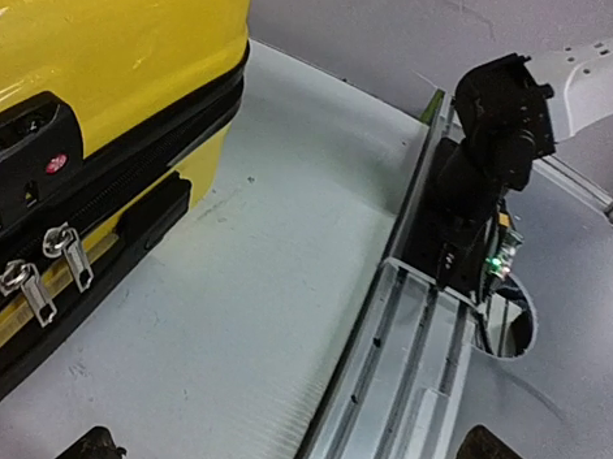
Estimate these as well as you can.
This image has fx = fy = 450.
1. Turned upside down by a half turn, would the image show the suitcase at column 46, row 29 in its right half?
yes
2. If this image were rotated 180 degrees, which side of the gripper would the aluminium rail at column 409, row 354 be on, left or right?
left
